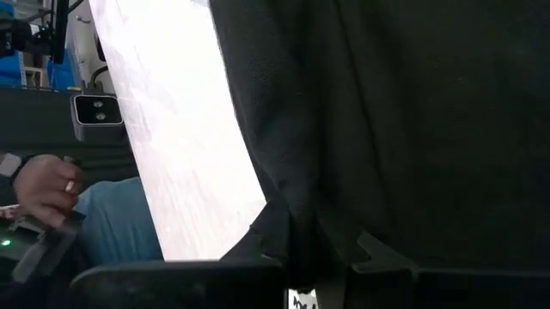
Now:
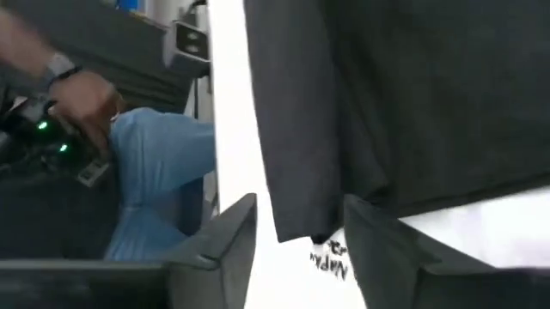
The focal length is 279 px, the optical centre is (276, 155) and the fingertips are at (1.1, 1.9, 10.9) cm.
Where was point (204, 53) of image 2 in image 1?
[113, 118]
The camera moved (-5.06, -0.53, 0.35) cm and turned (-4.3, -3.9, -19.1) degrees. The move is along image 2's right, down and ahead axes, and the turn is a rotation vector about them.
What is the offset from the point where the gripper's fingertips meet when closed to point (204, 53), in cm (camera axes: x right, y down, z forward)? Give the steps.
Match in image 1: (113, 118)
Lens distortion: small
Corrected for the turn = (113, 118) rotated by (4.3, 3.9, 19.1) degrees = (158, 51)
Disparity in x = 158 - 204 = -46 px
Pixels from centre = 158 - 276 = -118 px
Depth = (focal length * move right - pixels from centre * move ahead) / disparity = (279 * (-5.06) - (-118) * 0.35) / (-46) = (-1411.74 - (-41.3)) / (-46) = -1370.44 / (-46) = 29.8 cm
Right of the camera = (x - centre x) * depth / focal length = (204 - 276) * 29.8 / 279 = -7.7 cm
Down from the camera = (y - centre y) * depth / focal length = (53 - 155) * 29.8 / 279 = -10.9 cm
Offset = (right, down, depth) - fingertips = (-7.7, -10.9, 29.8) - (1.1, 1.9, 10.9) = (-8.8, -12.8, 18.9) cm
Between the fingers? no
